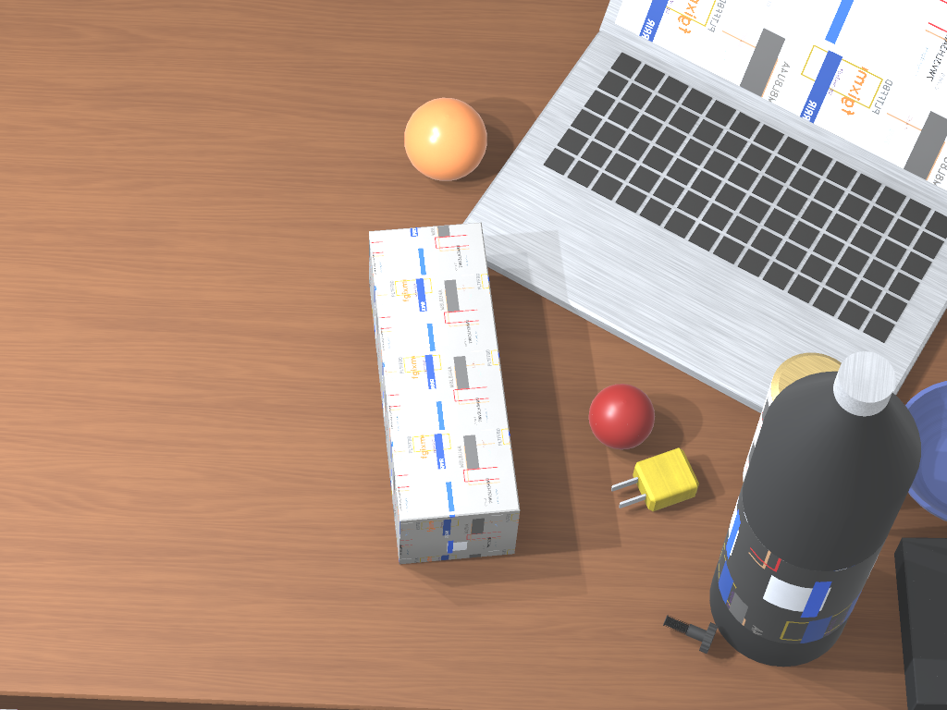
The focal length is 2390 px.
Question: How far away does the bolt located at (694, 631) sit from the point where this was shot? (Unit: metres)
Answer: 1.49 m

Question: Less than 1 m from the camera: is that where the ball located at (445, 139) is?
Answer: no

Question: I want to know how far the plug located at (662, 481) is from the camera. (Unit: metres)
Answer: 1.53 m

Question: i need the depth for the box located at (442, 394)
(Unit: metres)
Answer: 1.50 m

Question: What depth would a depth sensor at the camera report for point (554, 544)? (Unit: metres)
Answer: 1.53 m

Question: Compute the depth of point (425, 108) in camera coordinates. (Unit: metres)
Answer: 1.62 m

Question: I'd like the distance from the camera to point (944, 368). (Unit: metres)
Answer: 1.60 m

